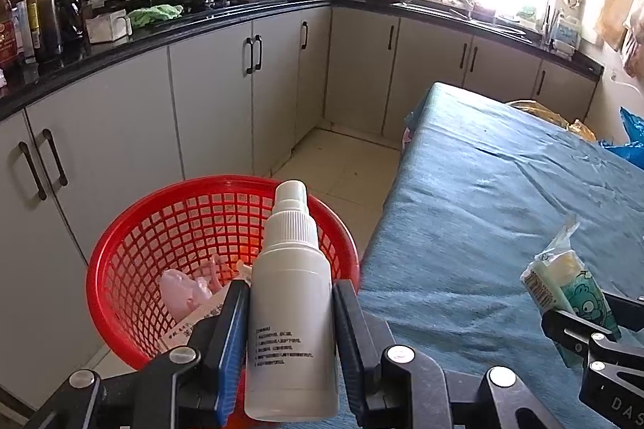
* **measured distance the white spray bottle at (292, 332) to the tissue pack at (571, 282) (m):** 0.182
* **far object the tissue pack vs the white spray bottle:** tissue pack
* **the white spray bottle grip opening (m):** 0.026
